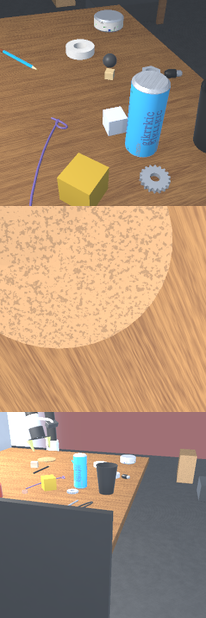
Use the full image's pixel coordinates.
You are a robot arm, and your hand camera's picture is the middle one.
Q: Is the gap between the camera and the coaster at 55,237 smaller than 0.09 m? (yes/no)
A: No
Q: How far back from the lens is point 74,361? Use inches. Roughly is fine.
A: 9
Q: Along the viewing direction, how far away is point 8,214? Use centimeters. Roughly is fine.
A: 18
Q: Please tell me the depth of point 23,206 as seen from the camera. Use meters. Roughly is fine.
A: 0.18
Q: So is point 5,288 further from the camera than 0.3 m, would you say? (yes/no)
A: No
